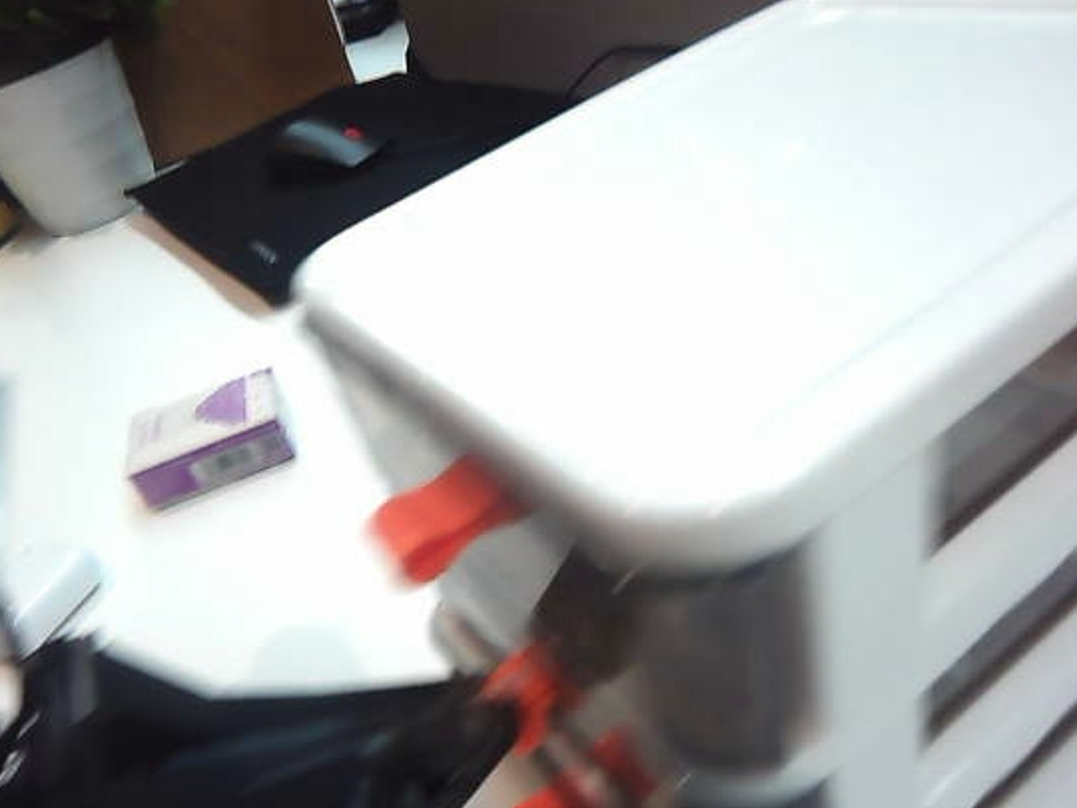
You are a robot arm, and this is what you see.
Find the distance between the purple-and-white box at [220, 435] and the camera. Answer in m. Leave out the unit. 0.421
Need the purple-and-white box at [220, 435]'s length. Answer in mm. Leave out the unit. 75
